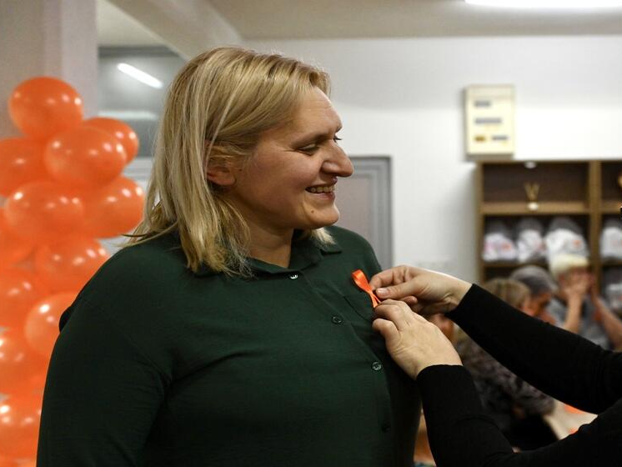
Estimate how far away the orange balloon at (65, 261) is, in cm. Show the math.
Endpoints: (32, 259), (106, 259)
Physical size: about 26.9 cm
Apparent size = 106 - 32 = 74 px
Focal length: about 780 px
Distance = focal length * physical size / apparent size = 780 * 26.9 / 74 = 283.5 cm
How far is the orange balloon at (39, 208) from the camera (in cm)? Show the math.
Endpoints: (3, 210), (85, 210)
Physical size: about 28.8 cm
Apparent size = 85 - 3 = 82 px
Distance = focal length * physical size / apparent size = 780 * 28.8 / 82 = 274.0 cm
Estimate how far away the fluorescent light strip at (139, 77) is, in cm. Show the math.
Endpoints: (117, 64), (162, 87)
Physical size: about 37.8 cm
Apparent size = sqrt((162 - 117)^2 + (87 - 64)^2) = 51 px
Distance = focal length * physical size / apparent size = 780 * 37.8 / 51 = 578.1 cm
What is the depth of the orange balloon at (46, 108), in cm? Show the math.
Endpoints: (8, 106), (83, 106)
Physical size: about 28.1 cm
Apparent size = 83 - 8 = 75 px
Distance = focal length * physical size / apparent size = 780 * 28.1 / 75 = 292.2 cm
